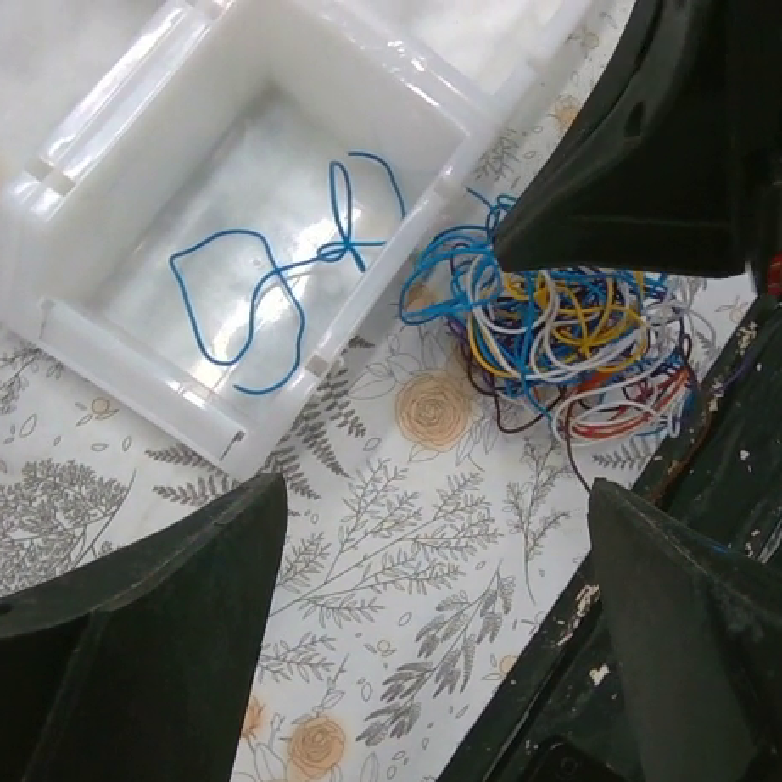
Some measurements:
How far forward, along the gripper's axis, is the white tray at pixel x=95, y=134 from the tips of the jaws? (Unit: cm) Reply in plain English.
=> In the gripper's forward direction, the gap from the tips to the white tray measures 15.2 cm.
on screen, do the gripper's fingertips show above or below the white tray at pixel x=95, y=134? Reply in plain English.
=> The gripper's fingertips appear below the white tray at pixel x=95, y=134 in the photo.
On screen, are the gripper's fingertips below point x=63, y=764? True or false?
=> False.
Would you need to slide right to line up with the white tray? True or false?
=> False.
